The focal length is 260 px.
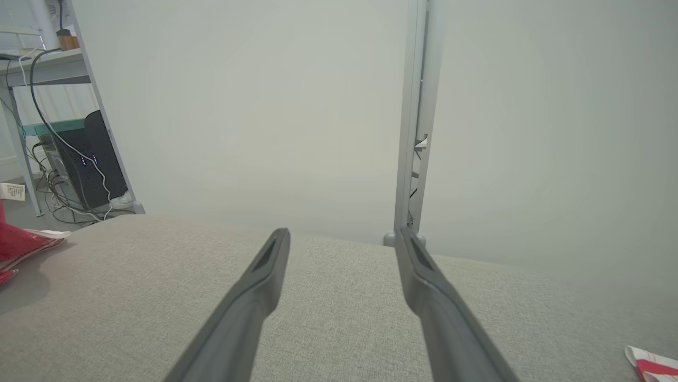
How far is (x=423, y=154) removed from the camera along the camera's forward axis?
0.621m

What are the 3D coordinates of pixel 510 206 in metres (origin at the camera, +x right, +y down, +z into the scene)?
(0.401, -0.015, 0.597)

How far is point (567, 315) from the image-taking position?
27.9cm

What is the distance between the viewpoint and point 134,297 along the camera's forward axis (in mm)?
310

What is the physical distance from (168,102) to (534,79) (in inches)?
36.93

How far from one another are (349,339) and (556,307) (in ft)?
0.798

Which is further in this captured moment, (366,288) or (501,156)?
(501,156)

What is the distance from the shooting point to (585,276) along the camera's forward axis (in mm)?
594

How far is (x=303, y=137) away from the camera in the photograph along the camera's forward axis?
69.2 centimetres

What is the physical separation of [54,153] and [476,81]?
6.882ft

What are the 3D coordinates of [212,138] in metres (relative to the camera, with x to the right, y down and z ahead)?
(-0.374, -0.221, 0.785)

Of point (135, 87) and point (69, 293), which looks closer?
point (69, 293)

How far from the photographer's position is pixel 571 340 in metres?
0.247

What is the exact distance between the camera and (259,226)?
0.861 meters

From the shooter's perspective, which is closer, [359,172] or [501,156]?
[501,156]

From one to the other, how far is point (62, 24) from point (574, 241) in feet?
6.320

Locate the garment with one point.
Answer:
(20, 244)

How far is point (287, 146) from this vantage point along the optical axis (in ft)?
2.355
